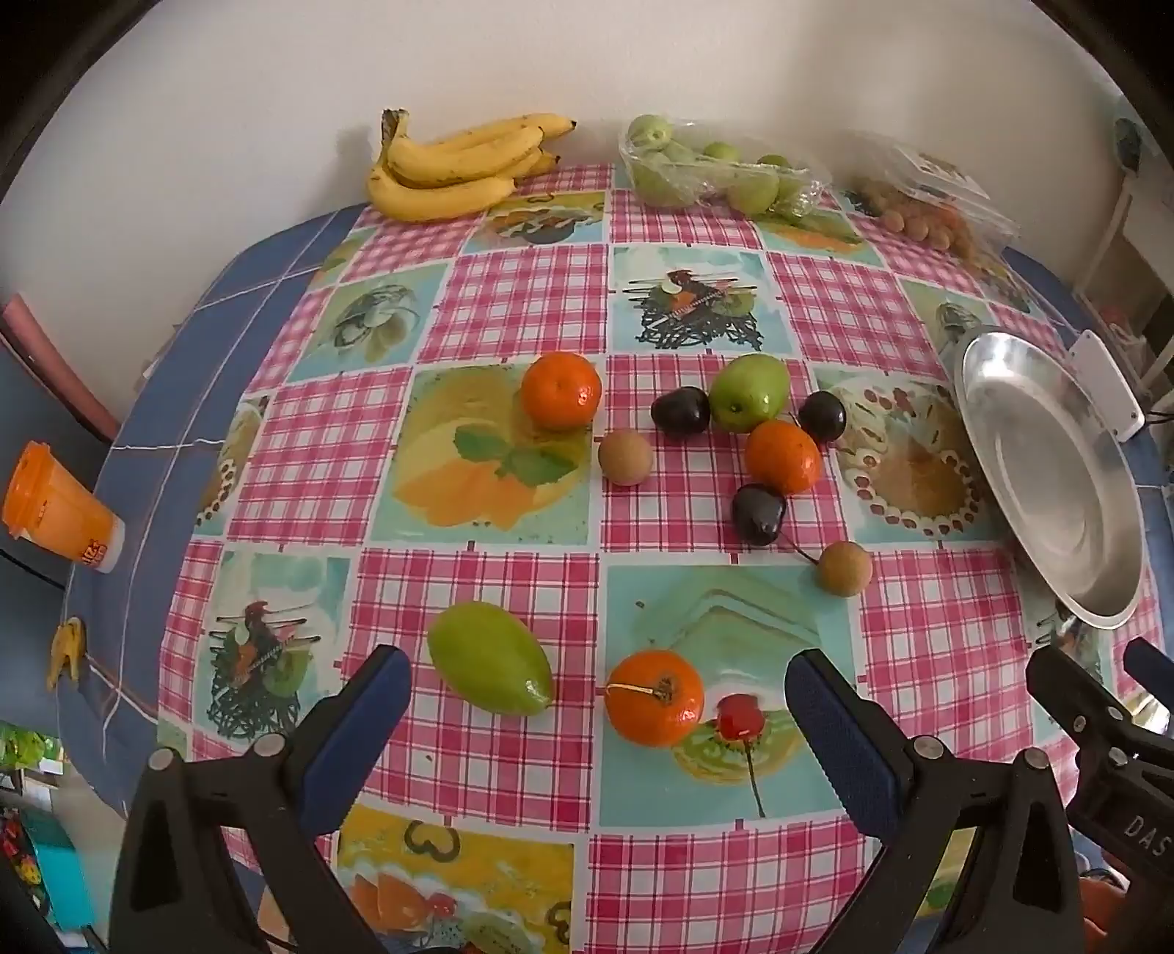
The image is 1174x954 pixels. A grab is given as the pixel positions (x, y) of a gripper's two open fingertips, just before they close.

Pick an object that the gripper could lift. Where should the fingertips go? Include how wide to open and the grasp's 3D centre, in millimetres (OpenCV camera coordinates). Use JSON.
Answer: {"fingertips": [[507, 419], [623, 396]], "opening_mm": 62, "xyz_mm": [-16, -58, 232]}

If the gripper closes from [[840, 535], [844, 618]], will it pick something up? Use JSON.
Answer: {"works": true}

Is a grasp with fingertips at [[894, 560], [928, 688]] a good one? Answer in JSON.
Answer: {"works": false, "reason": "misses"}

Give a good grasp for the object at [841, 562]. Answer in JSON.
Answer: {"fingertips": [[809, 534], [865, 616]]}

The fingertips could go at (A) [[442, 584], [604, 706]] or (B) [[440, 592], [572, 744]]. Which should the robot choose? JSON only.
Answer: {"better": "B", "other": "blocked"}

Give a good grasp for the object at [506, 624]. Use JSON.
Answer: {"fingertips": [[470, 729], [526, 595]]}

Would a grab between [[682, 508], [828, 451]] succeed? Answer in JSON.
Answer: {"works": true}

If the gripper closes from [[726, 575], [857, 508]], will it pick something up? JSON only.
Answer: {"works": false, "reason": "slips"}

